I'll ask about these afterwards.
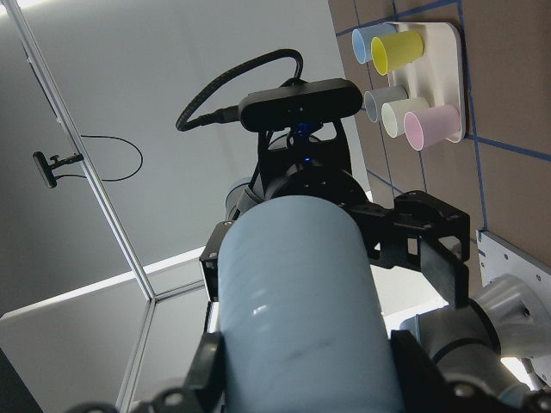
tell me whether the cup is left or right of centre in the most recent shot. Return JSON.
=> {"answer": "right"}
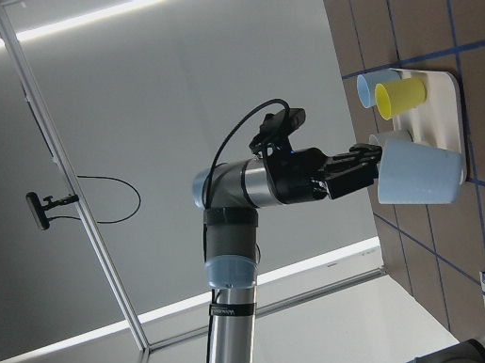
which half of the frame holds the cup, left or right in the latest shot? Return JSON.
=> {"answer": "right"}
